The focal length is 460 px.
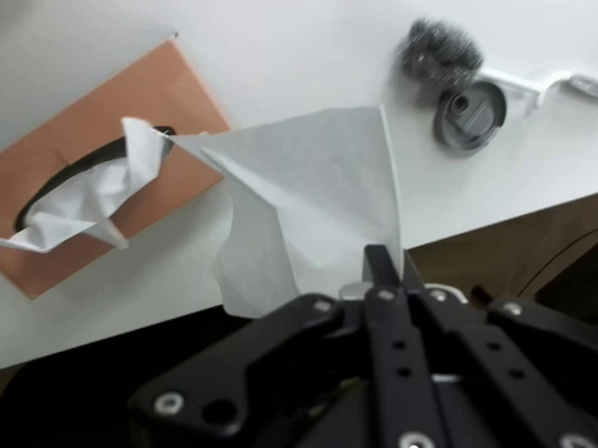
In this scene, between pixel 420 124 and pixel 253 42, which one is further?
pixel 420 124

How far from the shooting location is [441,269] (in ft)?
5.661

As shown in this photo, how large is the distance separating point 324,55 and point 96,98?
0.253m

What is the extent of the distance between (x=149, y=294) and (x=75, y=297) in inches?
3.35

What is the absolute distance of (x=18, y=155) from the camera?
1.184ft

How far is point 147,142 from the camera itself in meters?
0.365

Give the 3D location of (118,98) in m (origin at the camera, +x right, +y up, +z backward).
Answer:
(-0.141, 0.098, -0.358)

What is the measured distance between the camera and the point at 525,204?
0.651 metres

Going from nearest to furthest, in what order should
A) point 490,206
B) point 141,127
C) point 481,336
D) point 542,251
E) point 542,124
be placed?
point 481,336 → point 141,127 → point 542,124 → point 490,206 → point 542,251

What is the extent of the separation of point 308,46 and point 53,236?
318 millimetres

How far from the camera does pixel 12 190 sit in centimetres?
37.1

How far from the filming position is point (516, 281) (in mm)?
1844

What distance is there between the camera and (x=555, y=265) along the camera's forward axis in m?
1.853

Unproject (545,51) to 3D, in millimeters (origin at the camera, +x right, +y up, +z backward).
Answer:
(303, 211, -559)

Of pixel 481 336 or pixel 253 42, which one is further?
pixel 253 42

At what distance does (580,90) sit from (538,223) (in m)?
1.292

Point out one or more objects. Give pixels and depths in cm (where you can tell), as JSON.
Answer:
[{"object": "round grey lid", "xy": [470, 119], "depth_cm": 54.8}, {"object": "tissue", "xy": [327, 193]}]

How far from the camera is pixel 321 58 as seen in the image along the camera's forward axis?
0.504m
